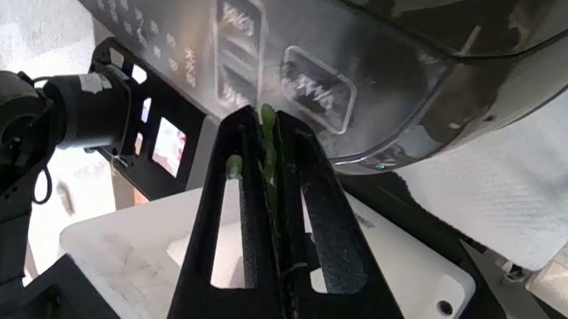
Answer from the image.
(1) How much farther away does the spot at (501, 177) sit than the spot at (123, 300)? No need to be exact.
Solution: Around 80 millimetres deeper.
(2) Can you tell how far the spot at (442, 311) is from the camera? No need to be exact.
Solution: That's 386 millimetres.
(3) is the camera less than 80 millimetres away from the spot at (341, 123)
True or false?
Solution: False.
(4) Which one is deeper in the image, the spot at (107, 15) or the spot at (426, 141)?
Solution: The spot at (107, 15) is further.
(5) distance from camera to the spot at (466, 85)? No need to be exact.
Solution: 114 millimetres, roughly.
(6) need distance the spot at (341, 123) to the spot at (501, 177)
No need to be exact.
Solution: I get 236 millimetres.
(7) dist the spot at (466, 85) to the spot at (426, 141)? No need to be exact.
Solution: About 20 millimetres, straight-line.
